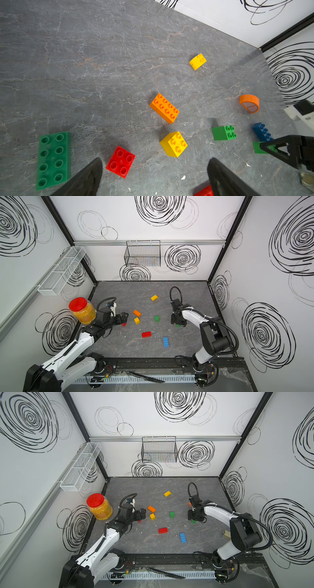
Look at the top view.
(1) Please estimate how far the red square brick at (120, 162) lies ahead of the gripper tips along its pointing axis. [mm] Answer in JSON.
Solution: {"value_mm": 42}
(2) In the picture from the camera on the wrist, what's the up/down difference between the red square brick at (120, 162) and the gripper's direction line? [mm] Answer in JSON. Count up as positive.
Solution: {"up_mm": -61}
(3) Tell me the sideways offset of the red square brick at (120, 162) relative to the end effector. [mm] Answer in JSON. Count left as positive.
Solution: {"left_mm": 51}
